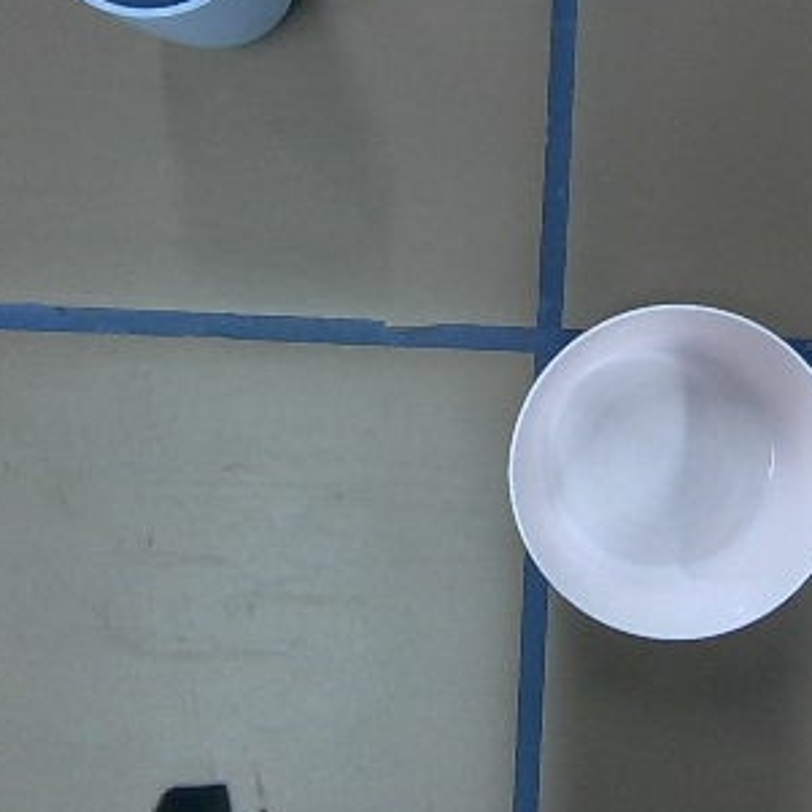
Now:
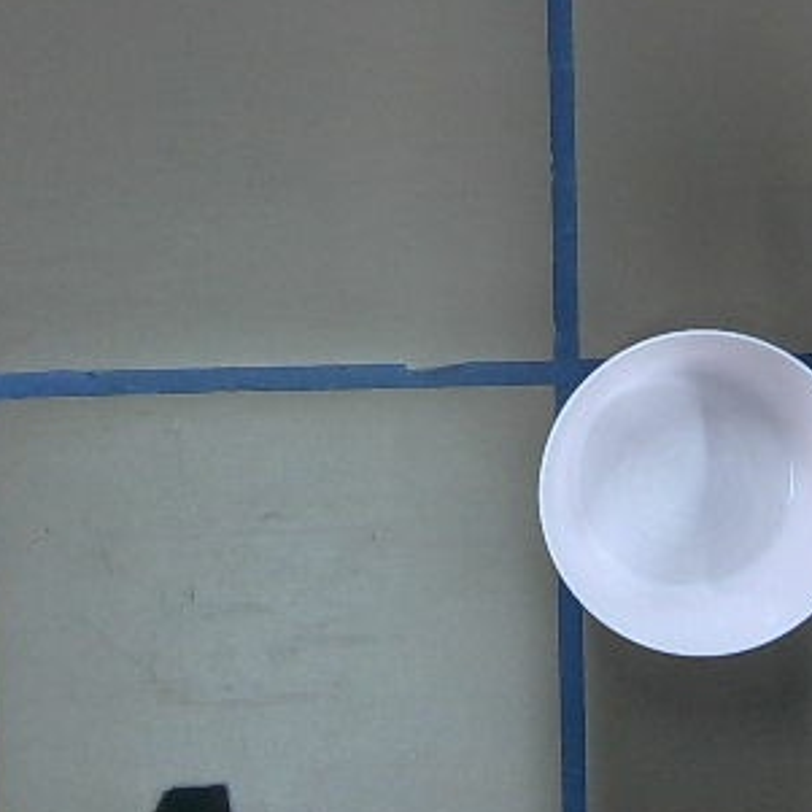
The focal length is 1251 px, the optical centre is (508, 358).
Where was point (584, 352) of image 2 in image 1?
[566, 320]
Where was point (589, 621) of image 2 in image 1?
[554, 597]
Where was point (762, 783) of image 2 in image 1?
[719, 772]
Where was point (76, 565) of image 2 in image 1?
[34, 504]
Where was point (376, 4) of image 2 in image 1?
out of view
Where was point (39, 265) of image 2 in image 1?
[14, 194]
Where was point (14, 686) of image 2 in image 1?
out of view
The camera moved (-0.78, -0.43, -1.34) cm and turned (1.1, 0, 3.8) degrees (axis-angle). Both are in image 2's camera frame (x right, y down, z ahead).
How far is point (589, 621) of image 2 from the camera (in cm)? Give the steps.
In image 1: (554, 597)
Lens distortion: small
Without the rotation = (554, 597) rotated by (-1.1, 0, -3.8) degrees = (571, 618)
Parallax in x = 571 - 589 = -18 px
Pixels from centre = 571 - 508 = 63 px
Depth = (focal length · move right - pixels from centre · move ahead) / parallax = (1251 · (-0.78) - 63 · (-1.34)) / (-18) = (-975.78 - (-84.42)) / (-18) = -891.36 / (-18) = 49.5 cm
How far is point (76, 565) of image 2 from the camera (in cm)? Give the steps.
In image 1: (34, 504)
Lens distortion: small
Without the rotation = (34, 504) rotated by (-1.1, 0, -3.8) degrees = (44, 560)
Parallax in x = 44 - 76 = -32 px
Pixels from centre = 44 - 508 = -464 px
Depth = (focal length · move right - pixels from centre · move ahead) / parallax = (1251 · (-0.78) - (-464) · (-1.34)) / (-32) = (-975.78 - 621.76) / (-32) = -1597.54 / (-32) = 49.9 cm
